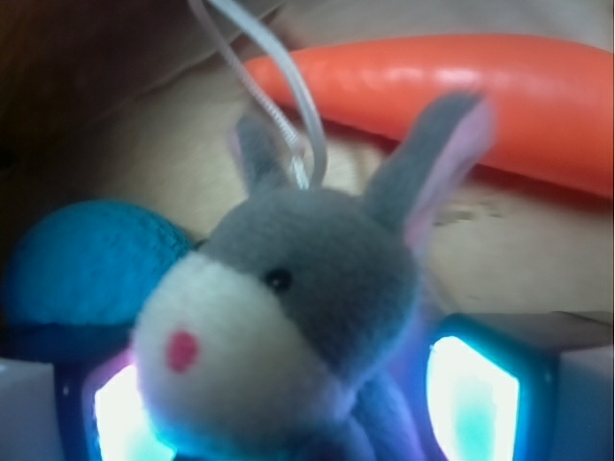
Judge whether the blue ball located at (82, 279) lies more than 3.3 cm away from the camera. Yes
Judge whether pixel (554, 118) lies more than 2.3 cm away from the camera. Yes
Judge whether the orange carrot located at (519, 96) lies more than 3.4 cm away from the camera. Yes
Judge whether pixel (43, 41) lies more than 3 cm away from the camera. Yes
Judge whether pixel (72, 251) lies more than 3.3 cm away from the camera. Yes
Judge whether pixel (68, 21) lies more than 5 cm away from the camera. Yes
